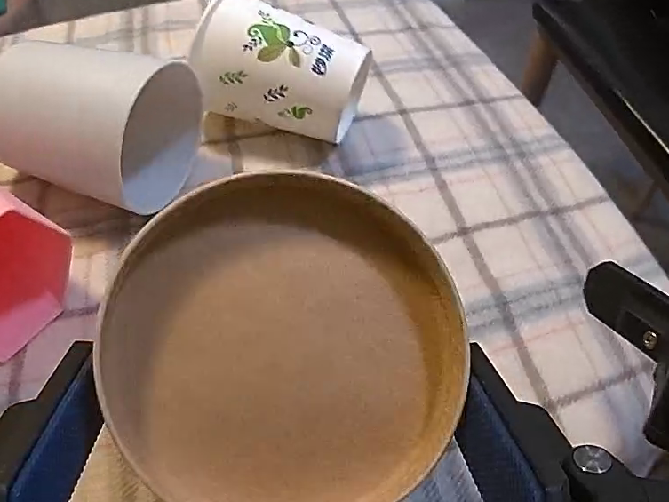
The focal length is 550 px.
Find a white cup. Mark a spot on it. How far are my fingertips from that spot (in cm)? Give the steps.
Where the fingertips would meet: at (272, 351), depth ≈ 13.1 cm
White cup: at (267, 66), depth ≈ 25.6 cm
Ahead = object depth - fingertip depth = 25.6 - 13.1 = 12.5 cm
Right of the fingertips ≈ -0.3 cm
Down from the fingertips ≈ -10.3 cm
Distance = sqrt(ahead^2 + right^2 + down^2) = sqrt(12.5^2 + (-0.3)^2 + (-10.3)^2) = 16.2 cm
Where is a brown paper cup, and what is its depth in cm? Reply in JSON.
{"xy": [282, 335], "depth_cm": 10.9}
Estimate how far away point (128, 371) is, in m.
0.10
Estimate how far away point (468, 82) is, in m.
0.33
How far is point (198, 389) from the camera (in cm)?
10.3
